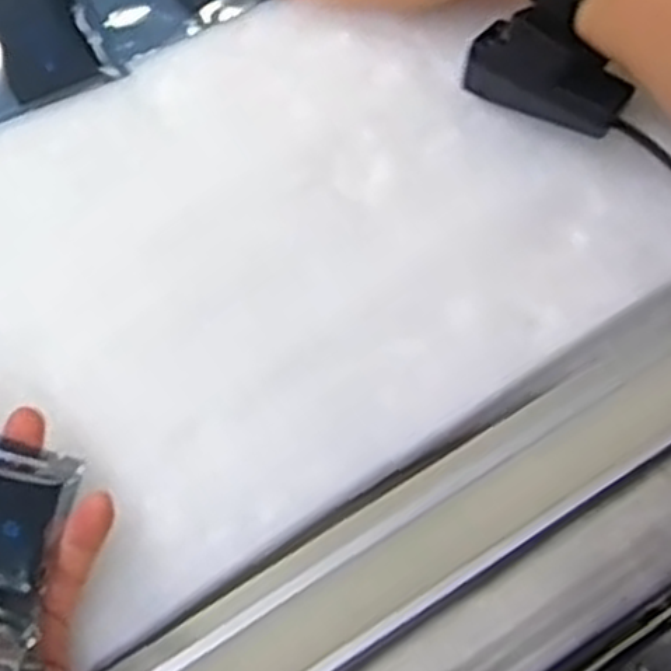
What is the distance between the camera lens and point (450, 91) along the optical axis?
50.5cm

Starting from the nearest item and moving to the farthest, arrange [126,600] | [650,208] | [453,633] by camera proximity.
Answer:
[126,600] < [453,633] < [650,208]

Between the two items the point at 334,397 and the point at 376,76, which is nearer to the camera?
the point at 334,397

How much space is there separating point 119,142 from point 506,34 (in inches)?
6.97

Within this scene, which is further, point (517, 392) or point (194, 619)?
point (517, 392)

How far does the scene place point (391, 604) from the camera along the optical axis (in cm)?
42.6

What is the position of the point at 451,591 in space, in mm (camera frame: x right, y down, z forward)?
(44, 98, 434)

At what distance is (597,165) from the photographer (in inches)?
19.32

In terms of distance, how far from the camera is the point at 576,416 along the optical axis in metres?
0.450

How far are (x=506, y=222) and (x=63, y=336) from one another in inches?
7.74

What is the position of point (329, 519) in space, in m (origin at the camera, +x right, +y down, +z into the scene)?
(-0.003, 0.070, 0.425)

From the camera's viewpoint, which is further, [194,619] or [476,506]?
[476,506]

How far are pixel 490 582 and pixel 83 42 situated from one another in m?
0.308

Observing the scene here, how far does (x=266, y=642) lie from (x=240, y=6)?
30.4 cm

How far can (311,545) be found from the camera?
0.422m

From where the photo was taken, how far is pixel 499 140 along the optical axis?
1.639ft

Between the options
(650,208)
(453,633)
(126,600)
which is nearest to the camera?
(126,600)

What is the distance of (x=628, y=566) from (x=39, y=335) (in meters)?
0.249

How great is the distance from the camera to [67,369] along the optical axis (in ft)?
1.413

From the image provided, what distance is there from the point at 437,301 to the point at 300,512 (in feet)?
0.352

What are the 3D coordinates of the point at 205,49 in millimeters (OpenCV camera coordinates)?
(-63, -139, 518)

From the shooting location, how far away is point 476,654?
0.433 metres

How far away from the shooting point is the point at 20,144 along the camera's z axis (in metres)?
0.483
